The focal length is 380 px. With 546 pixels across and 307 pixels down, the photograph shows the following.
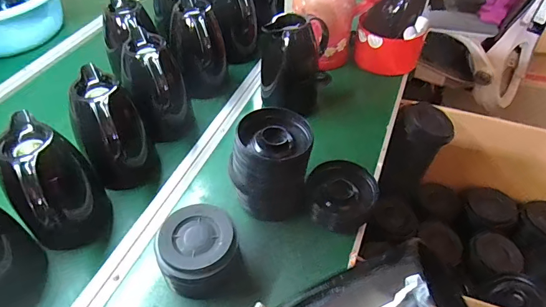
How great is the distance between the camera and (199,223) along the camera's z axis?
0.580 metres

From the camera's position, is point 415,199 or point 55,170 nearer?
point 55,170

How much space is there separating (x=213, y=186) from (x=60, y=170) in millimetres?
262

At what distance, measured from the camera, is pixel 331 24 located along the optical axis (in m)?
0.903

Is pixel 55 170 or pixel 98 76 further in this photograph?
pixel 98 76

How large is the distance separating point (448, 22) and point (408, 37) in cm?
50.1

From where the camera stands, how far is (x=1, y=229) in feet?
1.823

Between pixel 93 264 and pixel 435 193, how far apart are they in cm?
82.7

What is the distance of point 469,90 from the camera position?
1.581 metres

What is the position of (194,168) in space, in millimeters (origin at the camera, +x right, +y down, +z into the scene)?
(-157, 30, 758)

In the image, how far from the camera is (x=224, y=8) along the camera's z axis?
93.0cm

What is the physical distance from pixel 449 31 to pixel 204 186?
1.046 meters

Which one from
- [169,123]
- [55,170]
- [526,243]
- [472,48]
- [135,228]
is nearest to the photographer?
[55,170]

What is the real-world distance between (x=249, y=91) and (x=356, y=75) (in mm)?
327

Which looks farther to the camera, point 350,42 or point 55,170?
point 350,42

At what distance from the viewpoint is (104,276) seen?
0.602m

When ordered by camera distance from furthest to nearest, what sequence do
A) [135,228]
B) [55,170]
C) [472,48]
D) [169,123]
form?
[472,48] > [169,123] > [135,228] > [55,170]

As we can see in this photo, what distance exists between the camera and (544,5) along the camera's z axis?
1120 mm

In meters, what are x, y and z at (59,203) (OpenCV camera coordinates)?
(-0.326, 0.077, 0.581)

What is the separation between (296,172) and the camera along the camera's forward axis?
651 millimetres

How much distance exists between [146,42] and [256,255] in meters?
0.462

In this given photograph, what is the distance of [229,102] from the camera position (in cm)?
89.4

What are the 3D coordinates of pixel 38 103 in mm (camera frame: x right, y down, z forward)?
(-605, -128, 980)
